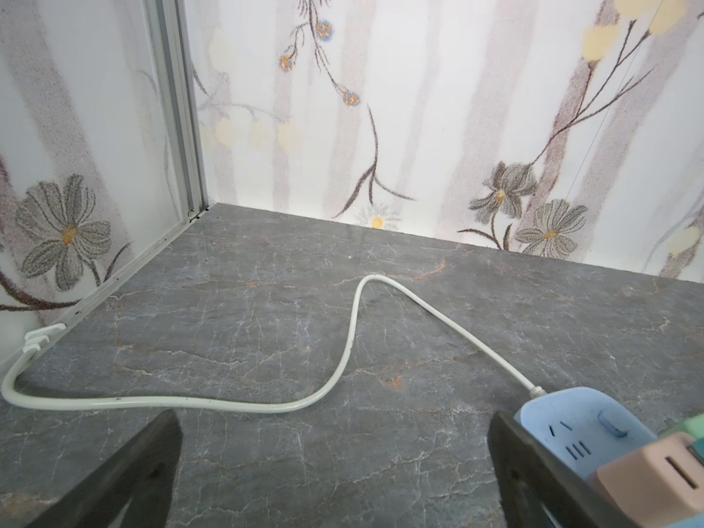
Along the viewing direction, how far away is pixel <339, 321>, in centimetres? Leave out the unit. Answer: 29.1
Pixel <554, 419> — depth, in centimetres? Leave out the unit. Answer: 20.9
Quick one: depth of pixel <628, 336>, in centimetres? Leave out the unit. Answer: 34.5
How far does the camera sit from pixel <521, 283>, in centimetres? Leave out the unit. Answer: 39.7
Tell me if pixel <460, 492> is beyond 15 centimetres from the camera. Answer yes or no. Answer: yes
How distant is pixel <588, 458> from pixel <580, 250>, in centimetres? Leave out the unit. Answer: 41.2
